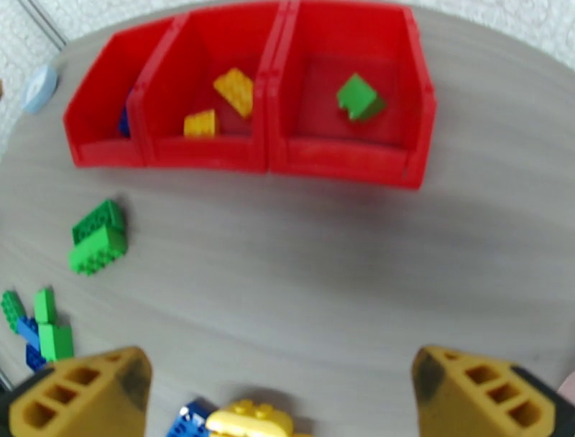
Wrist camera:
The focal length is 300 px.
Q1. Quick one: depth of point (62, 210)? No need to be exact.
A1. 0.30 m.

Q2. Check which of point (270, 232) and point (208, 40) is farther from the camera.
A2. Point (208, 40).

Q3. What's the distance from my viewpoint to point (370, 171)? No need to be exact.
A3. 0.22 m.

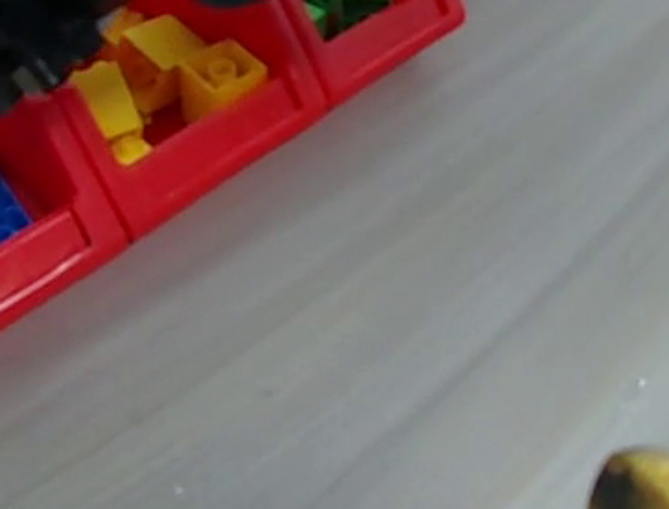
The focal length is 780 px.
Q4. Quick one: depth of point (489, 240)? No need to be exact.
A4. 0.36 m.

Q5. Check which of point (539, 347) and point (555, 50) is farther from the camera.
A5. Point (555, 50).

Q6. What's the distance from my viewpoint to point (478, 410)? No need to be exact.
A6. 0.31 m.

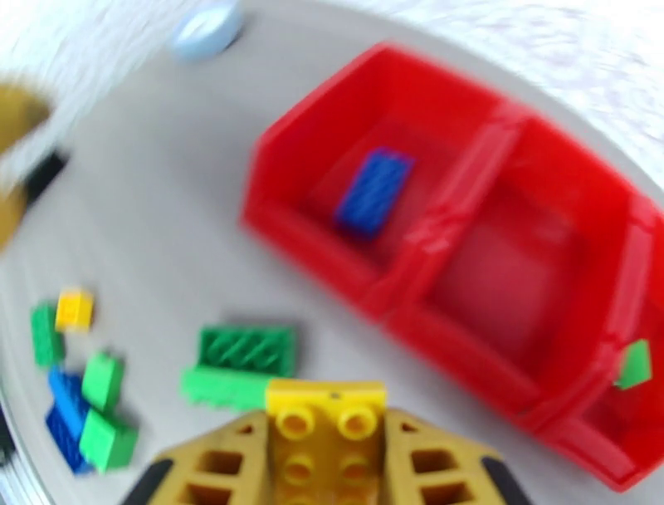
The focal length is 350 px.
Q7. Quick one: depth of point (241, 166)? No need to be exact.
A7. 0.30 m.

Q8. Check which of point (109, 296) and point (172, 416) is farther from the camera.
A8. Point (109, 296).

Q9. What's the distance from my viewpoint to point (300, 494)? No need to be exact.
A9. 0.08 m.

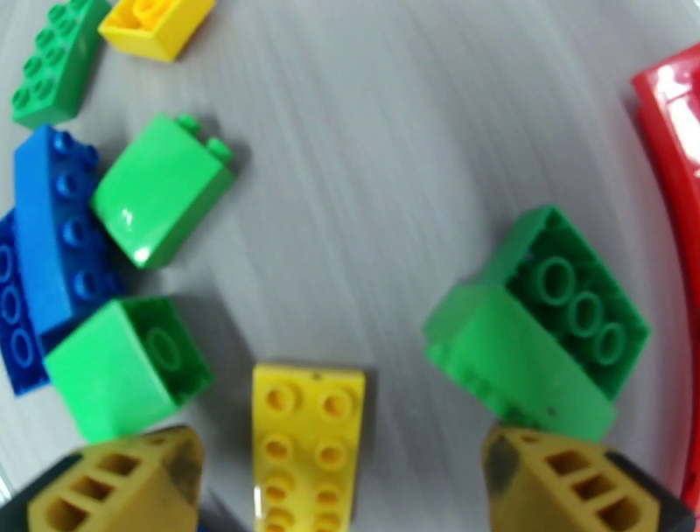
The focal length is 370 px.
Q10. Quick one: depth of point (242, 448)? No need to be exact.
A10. 0.11 m.

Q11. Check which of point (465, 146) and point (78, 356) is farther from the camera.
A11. Point (465, 146).

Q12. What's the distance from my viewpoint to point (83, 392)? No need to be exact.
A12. 0.08 m.

